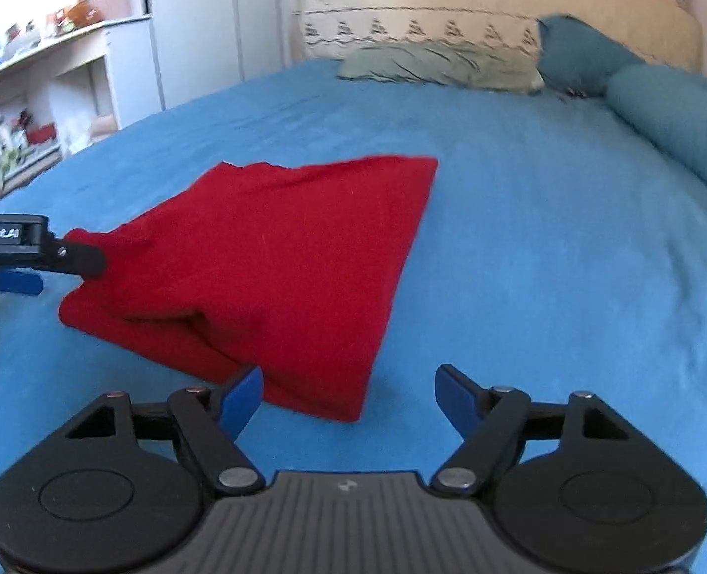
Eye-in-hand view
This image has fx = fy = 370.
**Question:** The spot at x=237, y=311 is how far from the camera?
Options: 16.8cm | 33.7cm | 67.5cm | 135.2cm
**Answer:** 16.8cm

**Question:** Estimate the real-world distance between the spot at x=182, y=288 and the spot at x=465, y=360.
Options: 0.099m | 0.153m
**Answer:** 0.153m

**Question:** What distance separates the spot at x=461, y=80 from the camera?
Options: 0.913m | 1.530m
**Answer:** 0.913m

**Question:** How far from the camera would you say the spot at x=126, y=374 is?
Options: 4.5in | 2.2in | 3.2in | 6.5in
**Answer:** 6.5in

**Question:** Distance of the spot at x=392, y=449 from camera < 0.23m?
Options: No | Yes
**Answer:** Yes

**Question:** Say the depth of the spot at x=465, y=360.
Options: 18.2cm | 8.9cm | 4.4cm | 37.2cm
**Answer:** 18.2cm

